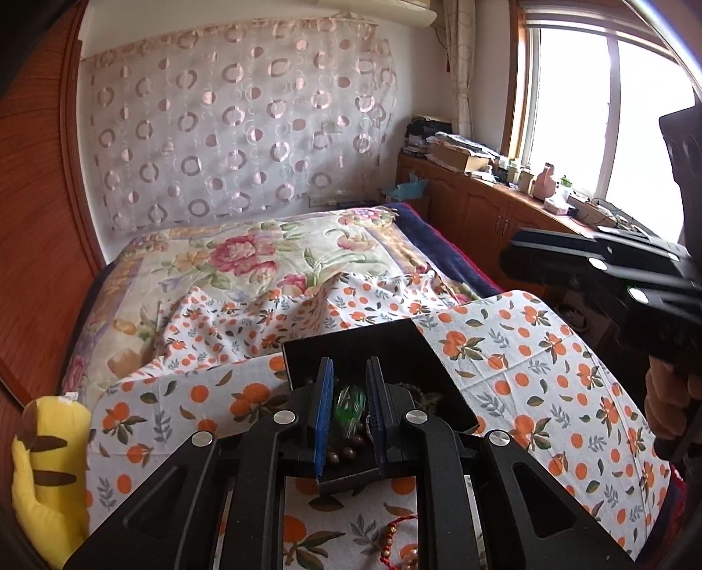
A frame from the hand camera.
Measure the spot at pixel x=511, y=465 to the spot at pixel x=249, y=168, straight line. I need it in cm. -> 202 centimetres
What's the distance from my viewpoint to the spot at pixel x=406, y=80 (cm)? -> 160 centimetres
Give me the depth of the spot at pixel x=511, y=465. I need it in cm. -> 5 centimetres
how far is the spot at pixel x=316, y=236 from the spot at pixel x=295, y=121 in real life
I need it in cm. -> 111 centimetres
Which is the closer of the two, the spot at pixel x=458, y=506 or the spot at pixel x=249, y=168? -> the spot at pixel x=458, y=506
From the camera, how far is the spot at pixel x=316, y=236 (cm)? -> 111 centimetres
